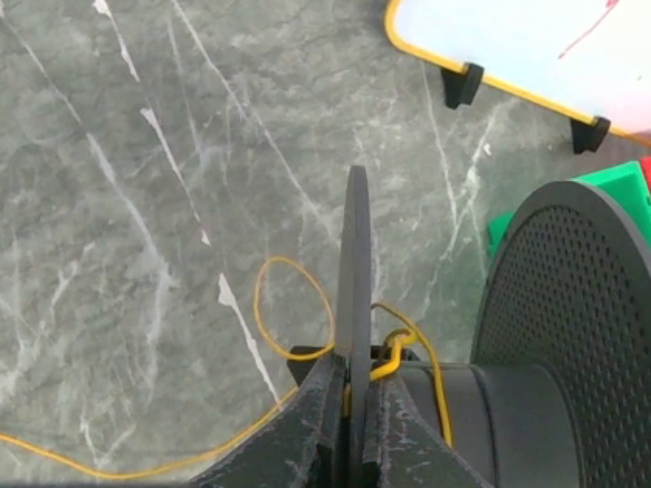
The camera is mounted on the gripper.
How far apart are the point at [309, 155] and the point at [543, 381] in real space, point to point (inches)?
Somewhere around 12.9 inches.
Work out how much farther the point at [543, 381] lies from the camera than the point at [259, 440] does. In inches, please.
Just about 3.3 inches.
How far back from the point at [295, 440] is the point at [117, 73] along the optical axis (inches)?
The point at [117, 73] is 13.4 inches farther back.
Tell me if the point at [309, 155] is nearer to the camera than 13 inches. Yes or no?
No.
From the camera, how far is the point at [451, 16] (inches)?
Estimated at 19.8 inches.
